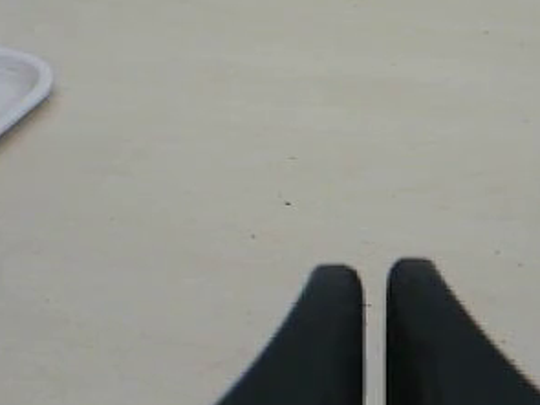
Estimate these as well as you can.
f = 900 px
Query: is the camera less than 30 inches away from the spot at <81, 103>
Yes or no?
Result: yes
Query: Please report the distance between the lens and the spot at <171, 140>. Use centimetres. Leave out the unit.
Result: 45.9
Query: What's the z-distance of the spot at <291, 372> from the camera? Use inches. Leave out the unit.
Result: 3.5
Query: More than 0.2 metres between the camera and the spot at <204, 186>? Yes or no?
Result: yes
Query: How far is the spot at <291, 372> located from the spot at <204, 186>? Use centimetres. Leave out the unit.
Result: 34.6
